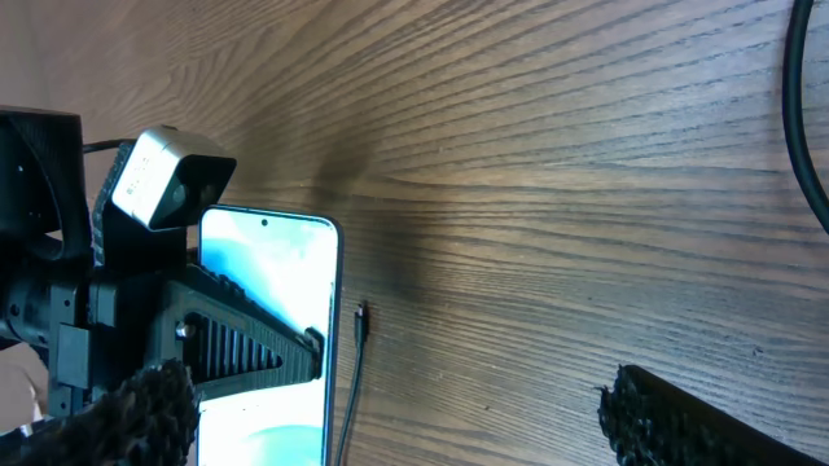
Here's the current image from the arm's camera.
(1) Is the phone within 3.6 centimeters of the gripper's line of approach?
Solution: No.
(2) How far forward must the end effector still travel before its fingertips come level with the phone? I need it in centimeters.
Solution: Approx. 10.0 centimeters.
